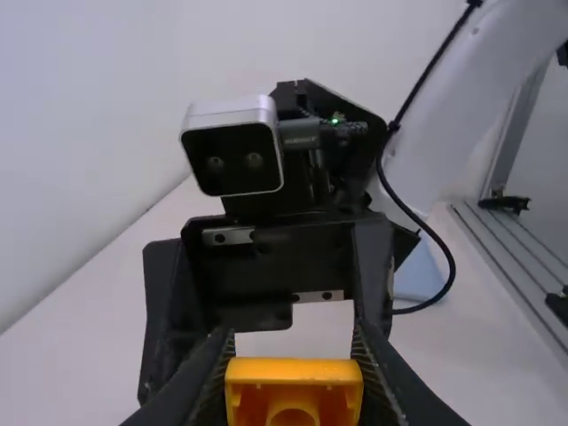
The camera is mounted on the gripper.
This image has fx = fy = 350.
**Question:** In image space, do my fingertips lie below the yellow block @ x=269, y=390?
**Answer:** No

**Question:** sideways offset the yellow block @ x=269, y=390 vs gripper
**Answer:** Left 0.6 centimetres

